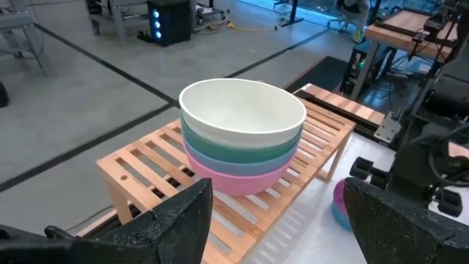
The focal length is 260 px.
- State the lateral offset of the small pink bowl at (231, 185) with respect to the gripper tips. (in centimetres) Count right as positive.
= -3.9
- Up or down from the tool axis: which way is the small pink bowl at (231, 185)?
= down
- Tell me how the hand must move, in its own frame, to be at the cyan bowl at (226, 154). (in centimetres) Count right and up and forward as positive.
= [-4.2, -4.4, 15.1]
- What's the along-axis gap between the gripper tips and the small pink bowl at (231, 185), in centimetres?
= 16.9
